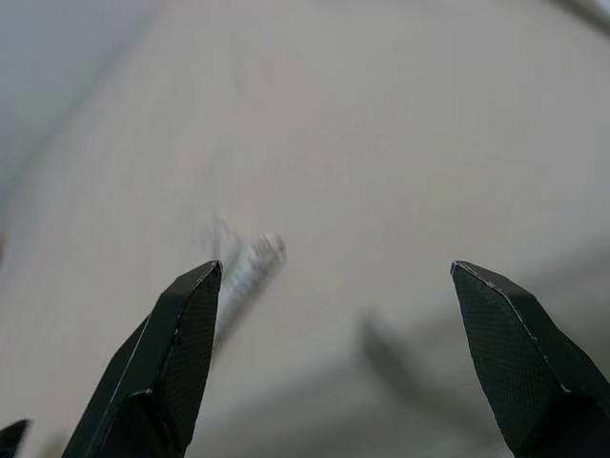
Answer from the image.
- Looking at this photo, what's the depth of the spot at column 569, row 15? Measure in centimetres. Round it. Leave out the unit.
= 21
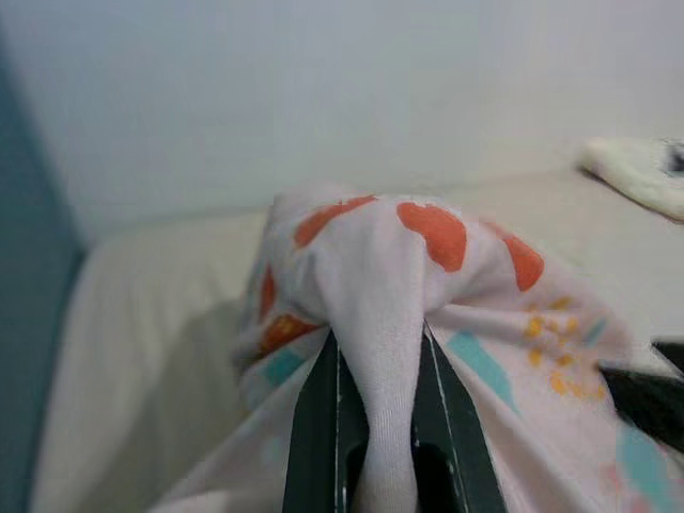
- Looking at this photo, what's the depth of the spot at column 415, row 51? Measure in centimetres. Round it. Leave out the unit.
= 88
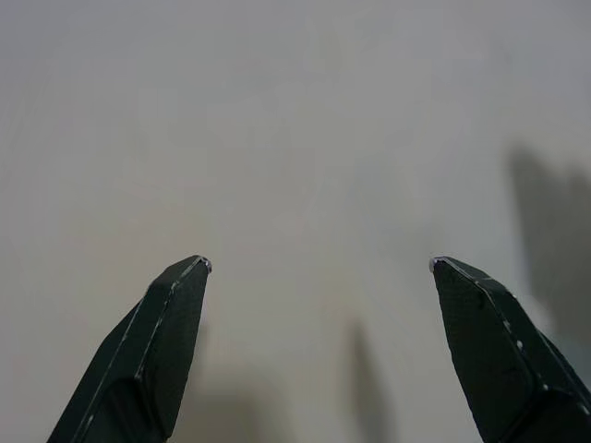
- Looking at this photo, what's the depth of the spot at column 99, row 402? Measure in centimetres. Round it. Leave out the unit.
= 6
